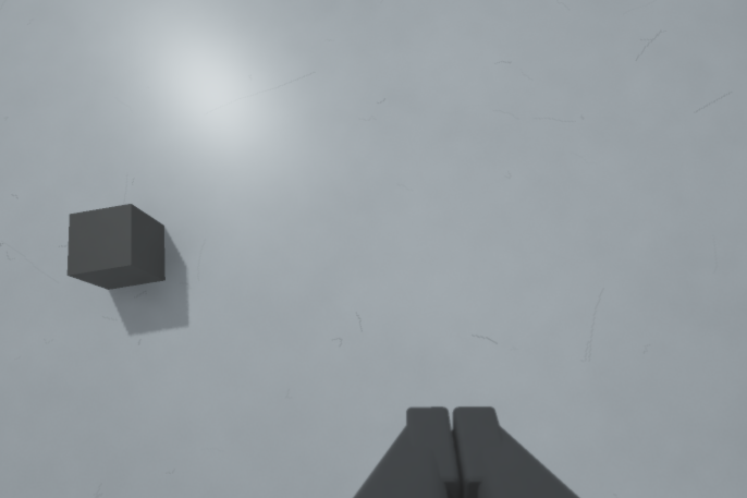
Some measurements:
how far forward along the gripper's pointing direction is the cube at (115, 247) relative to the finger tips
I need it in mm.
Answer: About 104 millimetres, forward only.
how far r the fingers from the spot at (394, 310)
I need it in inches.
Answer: The gap is 4.3 inches.
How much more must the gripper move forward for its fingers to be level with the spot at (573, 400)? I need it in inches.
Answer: Approx. 3.2 inches.
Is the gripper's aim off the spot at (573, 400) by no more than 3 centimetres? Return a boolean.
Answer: False
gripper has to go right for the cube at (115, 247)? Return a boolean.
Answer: False
